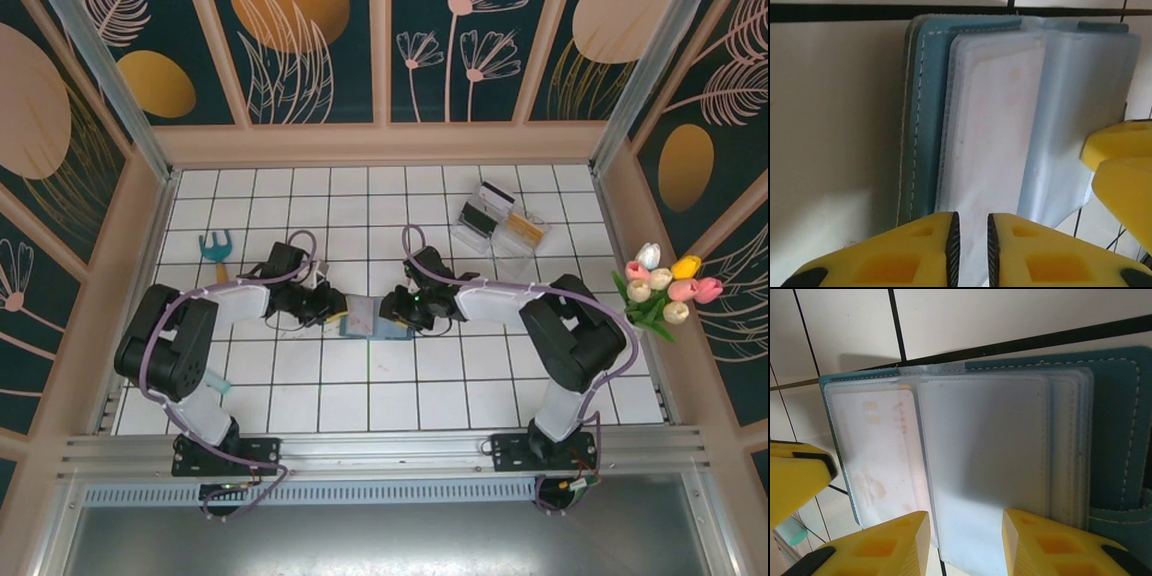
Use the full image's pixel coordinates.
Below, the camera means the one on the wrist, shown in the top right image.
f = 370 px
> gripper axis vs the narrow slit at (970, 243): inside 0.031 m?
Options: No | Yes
Yes
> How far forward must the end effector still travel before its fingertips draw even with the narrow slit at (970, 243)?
1.3 cm
